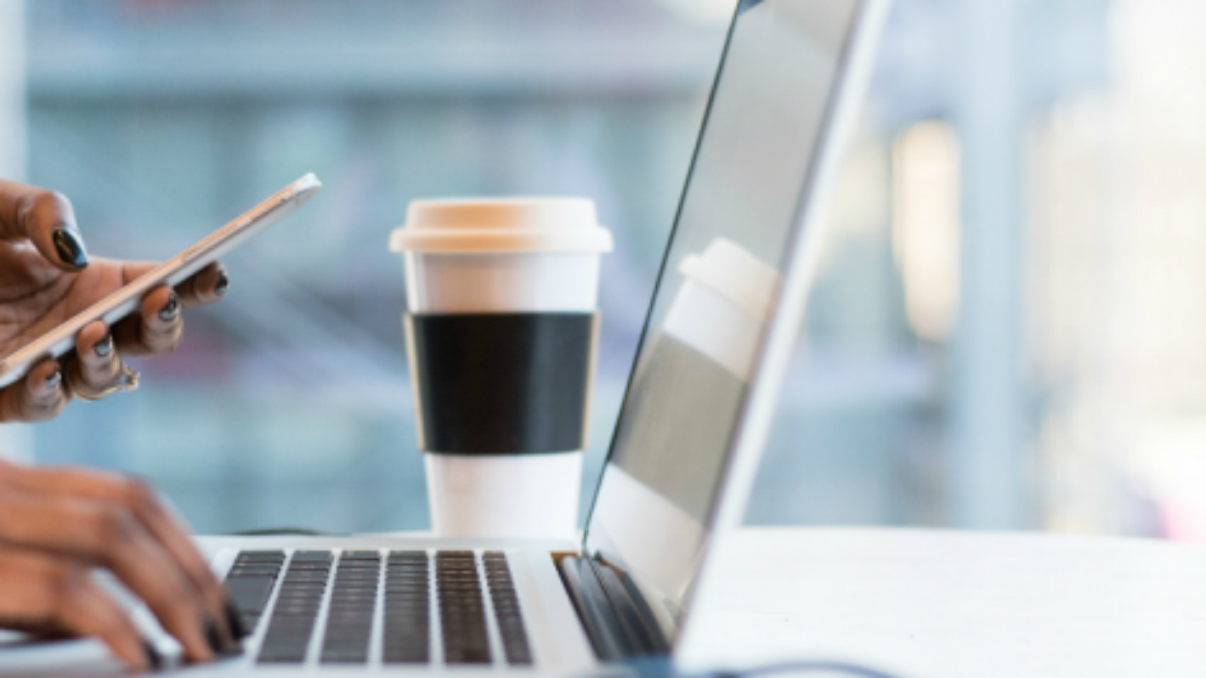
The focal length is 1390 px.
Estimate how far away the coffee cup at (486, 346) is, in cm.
75.0
